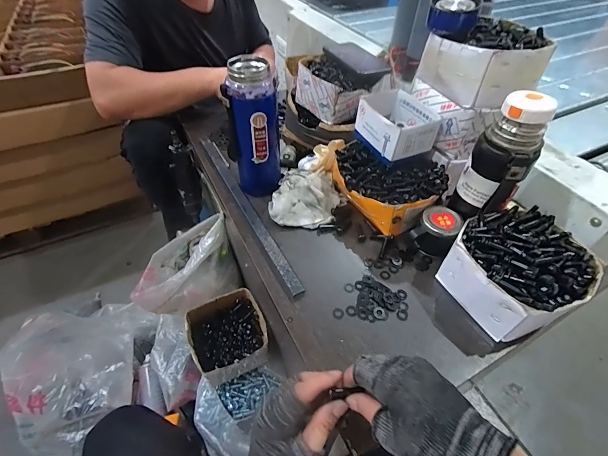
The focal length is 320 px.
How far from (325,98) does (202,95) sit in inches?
13.31

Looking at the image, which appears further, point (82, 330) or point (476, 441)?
point (82, 330)

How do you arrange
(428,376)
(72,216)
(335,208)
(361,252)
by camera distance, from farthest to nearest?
(72,216)
(335,208)
(361,252)
(428,376)

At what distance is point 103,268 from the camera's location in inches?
48.49

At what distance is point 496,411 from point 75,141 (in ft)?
5.221

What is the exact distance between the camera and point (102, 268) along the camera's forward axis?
1.228m

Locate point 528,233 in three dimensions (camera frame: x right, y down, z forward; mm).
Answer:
(298, 7, 423)

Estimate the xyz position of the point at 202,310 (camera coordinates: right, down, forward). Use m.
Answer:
(-0.201, 0.163, 0.631)

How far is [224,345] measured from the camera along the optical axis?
620 mm

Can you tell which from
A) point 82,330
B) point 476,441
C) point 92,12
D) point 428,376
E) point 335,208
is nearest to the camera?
point 476,441

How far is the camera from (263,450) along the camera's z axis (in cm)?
29.8

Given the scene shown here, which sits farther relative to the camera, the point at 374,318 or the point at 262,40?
the point at 262,40

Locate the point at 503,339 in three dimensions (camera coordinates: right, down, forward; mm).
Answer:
(256, 142, 408)

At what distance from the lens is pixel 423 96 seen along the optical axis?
53.3cm

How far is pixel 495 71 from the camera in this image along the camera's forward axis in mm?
433

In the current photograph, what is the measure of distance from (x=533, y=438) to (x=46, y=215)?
1737mm

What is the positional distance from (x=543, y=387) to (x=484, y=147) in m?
0.915

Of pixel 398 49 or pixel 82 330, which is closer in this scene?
pixel 398 49

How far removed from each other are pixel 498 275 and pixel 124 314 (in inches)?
37.38

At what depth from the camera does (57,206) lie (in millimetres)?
1164

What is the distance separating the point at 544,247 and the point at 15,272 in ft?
5.380

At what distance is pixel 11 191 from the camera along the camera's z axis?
105.4cm

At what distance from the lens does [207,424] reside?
65.2cm
